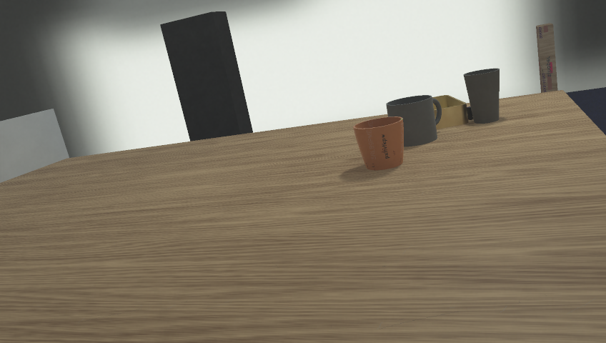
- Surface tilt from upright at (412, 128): 0 degrees
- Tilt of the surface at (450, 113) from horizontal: 90 degrees
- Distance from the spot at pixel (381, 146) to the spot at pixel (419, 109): 16.8 centimetres
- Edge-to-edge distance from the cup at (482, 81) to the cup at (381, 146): 23.9 centimetres
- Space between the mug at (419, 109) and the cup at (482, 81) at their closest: 6.6 centimetres
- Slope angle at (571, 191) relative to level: 0 degrees
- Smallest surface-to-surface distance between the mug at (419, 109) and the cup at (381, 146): 7.3 centimetres
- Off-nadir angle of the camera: 76 degrees
